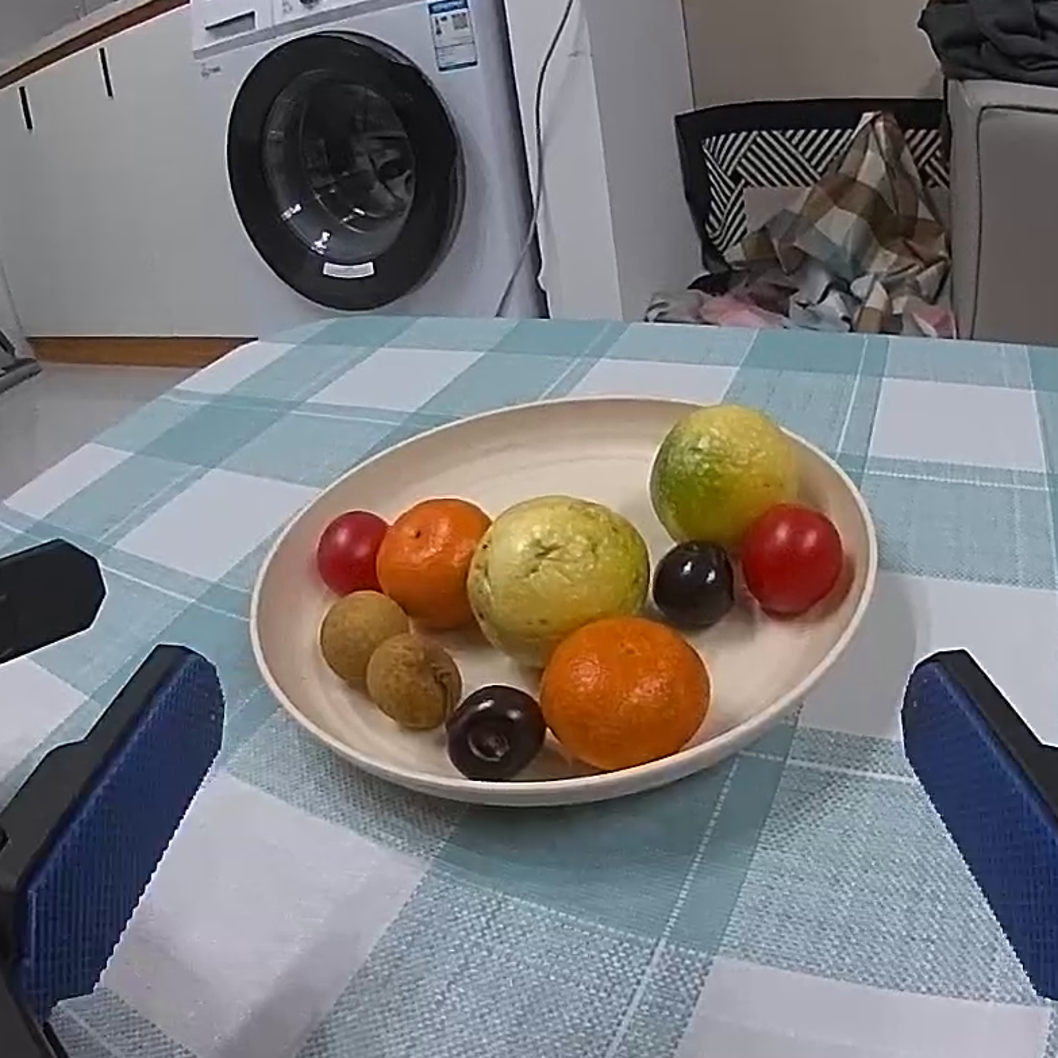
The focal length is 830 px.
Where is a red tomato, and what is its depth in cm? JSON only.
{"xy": [791, 547], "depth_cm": 23.4}
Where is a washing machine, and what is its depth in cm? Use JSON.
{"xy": [415, 133], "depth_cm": 119.9}
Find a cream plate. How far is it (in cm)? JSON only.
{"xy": [595, 450], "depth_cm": 33.8}
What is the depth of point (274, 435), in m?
0.423
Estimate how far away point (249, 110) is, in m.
1.282
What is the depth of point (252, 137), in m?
1.302
